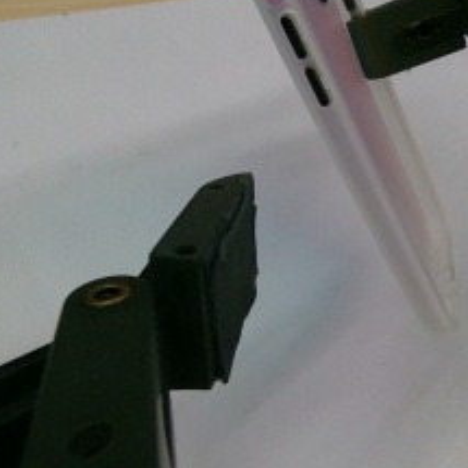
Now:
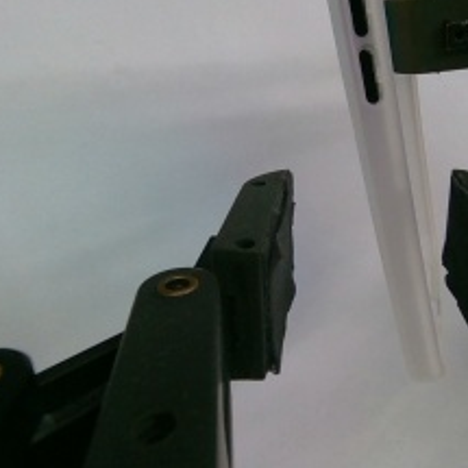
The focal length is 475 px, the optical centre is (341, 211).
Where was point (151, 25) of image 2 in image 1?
[162, 105]
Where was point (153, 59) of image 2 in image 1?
[170, 136]
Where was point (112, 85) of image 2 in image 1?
[138, 169]
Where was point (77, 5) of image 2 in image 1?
[96, 105]
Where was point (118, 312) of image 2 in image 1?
hidden
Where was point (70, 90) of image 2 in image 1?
[104, 182]
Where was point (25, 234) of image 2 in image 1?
hidden
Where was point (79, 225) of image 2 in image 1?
hidden
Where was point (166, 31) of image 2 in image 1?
[177, 107]
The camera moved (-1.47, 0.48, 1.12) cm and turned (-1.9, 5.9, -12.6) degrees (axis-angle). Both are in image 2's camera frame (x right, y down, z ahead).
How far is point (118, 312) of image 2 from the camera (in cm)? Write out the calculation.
Same point in image 1: hidden, so can't triangulate
Depth by eye ≈ 19.0 cm
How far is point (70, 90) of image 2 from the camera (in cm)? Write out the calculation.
Same point in image 1: (104, 182)
Lens distortion: small
Corrected for the turn = (104, 182) rotated by (1.9, -5.9, 12.6) degrees = (53, 104)
Shift in x = 53 - 70 = -17 px
Pixels from centre = 53 - 341 = -288 px
Depth = (focal length × move right - pixels from centre × move ahead) / shift = (475 × (-1.47) - (-288) × 1.12) / (-17) = (-698.25 - (-322.56)) / (-17) = -375.69 / (-17) = 22.1 cm
